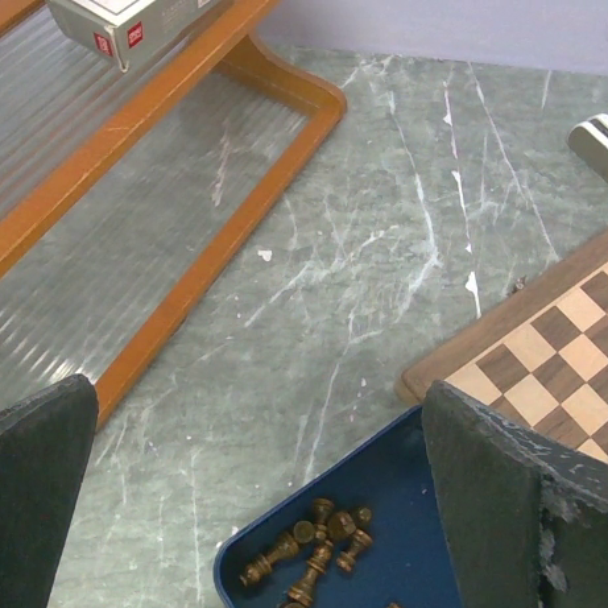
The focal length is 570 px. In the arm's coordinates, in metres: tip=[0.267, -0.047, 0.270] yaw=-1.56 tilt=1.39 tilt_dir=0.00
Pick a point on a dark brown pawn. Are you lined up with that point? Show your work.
Dark brown pawn: at (284, 550)
Spot straight below the gripper: (235, 534)
Offset right in the image ≈ 0.031 m
Offset up in the image ≈ -0.011 m
Image right, in the arm's axes = (cos(yaw), sin(yaw)) = (cos(-1.56), sin(-1.56)) = (0.011, -1.000)
Image up, in the arm's axes = (-sin(yaw), cos(yaw)) = (1.000, 0.011)
Move = offset right × image right + offset up × image up = 0.031 × (0.011, -1.000) + (-0.011) × (1.000, 0.011) = (-0.011, -0.031) m
Goal = tip + move = (0.267, -0.047) + (-0.011, -0.031) = (0.256, -0.078) m
Distance to move = √((-0.011)² + (-0.031)²) = 0.033 m
Lined up (within 0.02 m)? 0.033 ≥ 0.02, so no
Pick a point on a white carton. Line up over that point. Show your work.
White carton: at (124, 27)
Spot straight below the gripper: (235, 534)
Offset right in the image ≈ -0.081 m
Offset up in the image ≈ 0.248 m
Image right, in the arm's axes = (cos(yaw), sin(yaw)) = (cos(-1.56), sin(-1.56)) = (0.011, -1.000)
Image up, in the arm's axes = (-sin(yaw), cos(yaw)) = (1.000, 0.011)
Move = offset right × image right + offset up × image up = -0.081 × (0.011, -1.000) + 0.248 × (1.000, 0.011) = (0.247, 0.084) m
Goal = tip + move = (0.267, -0.047) + (0.247, 0.084) = (0.514, 0.037) m
Distance to move = √(0.247² + 0.084²) = 0.261 m
Lined up before moving (within 0.02 m)? 0.261 ≥ 0.02, so no
